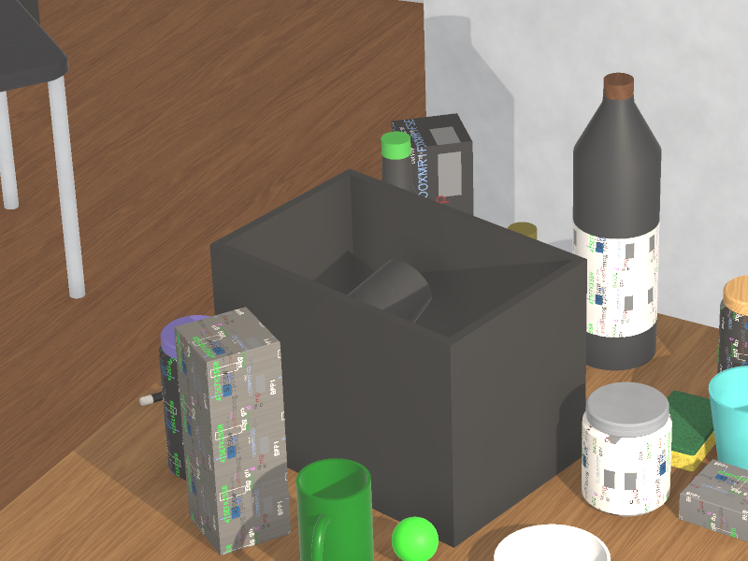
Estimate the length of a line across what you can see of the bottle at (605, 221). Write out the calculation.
Actual span ≈ 8.6 cm
Endpoints: (573, 221), (659, 222)
Span in the image = √((659 - 573)² + (222 - 221)²) = 86 px
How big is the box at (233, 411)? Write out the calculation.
Actual span ≈ 22.4 cm
Endpoints: (225, 312), (244, 547)
Span in the image = √((244 - 225)² + (547 - 312)²) = 236 px
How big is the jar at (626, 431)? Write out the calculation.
Actual span ≈ 12.5 cm
Endpoints: (626, 382), (626, 515)
Span in the image = 515 - 382 = 133 px
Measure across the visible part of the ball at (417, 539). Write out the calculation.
Actual span ≈ 4.2 cm
Endpoints: (392, 539), (438, 539)
Span in the image = 438 - 392 = 46 px
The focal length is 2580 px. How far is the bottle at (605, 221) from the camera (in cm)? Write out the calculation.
Depth = focal length × actual span / span in the image = 2580 × 8.6 / 86 = 258.0 cm
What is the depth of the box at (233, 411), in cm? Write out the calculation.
Depth = focal length × actual span / span in the image = 2580 × 22.4 / 236 = 244.9 cm
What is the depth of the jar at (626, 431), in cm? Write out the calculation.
Depth = focal length × actual span / span in the image = 2580 × 12.5 / 133 = 242.5 cm
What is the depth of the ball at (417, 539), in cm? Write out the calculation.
Depth = focal length × actual span / span in the image = 2580 × 4.2 / 46 = 235.6 cm
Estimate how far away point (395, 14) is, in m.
5.641
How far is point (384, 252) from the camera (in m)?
2.598
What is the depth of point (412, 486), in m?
2.409
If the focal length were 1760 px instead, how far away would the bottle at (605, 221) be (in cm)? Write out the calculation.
Depth = focal length × actual span / span in the image = 1760 × 8.6 / 86 = 176.0 cm
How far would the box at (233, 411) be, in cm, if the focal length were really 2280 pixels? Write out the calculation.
Depth = focal length × actual span / span in the image = 2280 × 22.4 / 236 = 216.4 cm
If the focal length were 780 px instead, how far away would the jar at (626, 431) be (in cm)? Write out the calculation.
Depth = focal length × actual span / span in the image = 780 × 12.5 / 133 = 73.3 cm
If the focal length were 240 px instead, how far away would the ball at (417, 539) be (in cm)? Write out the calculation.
Depth = focal length × actual span / span in the image = 240 × 4.2 / 46 = 21.9 cm
